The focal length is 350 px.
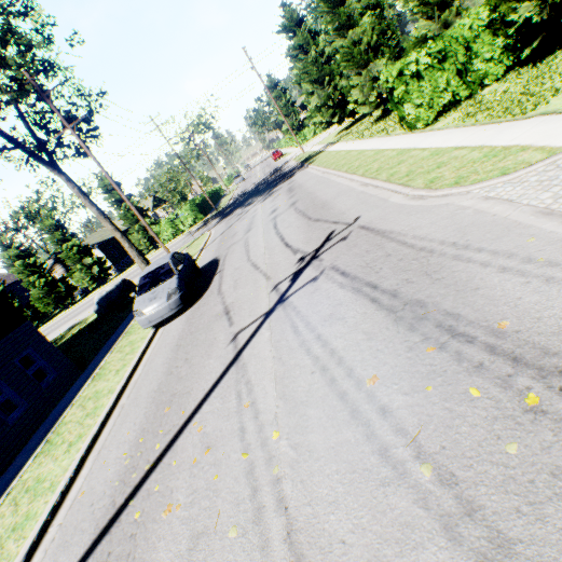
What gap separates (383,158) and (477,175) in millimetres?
6906

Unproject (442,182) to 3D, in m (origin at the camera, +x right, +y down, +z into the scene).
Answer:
(3.77, -2.30, 7.87)

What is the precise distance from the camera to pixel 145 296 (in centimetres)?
1206

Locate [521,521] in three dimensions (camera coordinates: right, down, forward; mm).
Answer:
(1640, 1631, 2431)

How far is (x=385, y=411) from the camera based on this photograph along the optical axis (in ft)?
12.5

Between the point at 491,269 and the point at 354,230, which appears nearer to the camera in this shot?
the point at 491,269

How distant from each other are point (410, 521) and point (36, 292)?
49640mm

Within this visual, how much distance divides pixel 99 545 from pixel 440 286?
18.9ft

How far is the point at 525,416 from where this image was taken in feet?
9.61

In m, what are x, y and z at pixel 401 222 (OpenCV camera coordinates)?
(2.69, -1.31, 7.57)

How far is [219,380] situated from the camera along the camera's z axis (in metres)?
6.52

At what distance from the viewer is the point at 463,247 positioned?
5428mm

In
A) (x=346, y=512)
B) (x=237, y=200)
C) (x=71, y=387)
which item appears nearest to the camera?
(x=346, y=512)

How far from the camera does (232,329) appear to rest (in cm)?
816

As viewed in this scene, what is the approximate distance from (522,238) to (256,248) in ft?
32.2

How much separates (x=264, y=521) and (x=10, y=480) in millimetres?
7728

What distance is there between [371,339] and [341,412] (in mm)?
1196

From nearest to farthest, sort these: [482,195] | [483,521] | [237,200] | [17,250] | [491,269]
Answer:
[483,521], [491,269], [482,195], [237,200], [17,250]

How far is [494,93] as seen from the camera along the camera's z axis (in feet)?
39.9

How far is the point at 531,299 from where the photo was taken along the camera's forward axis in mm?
3852

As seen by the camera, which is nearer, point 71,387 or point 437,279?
point 437,279

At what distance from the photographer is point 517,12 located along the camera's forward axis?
1080cm

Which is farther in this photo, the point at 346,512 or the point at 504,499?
the point at 346,512
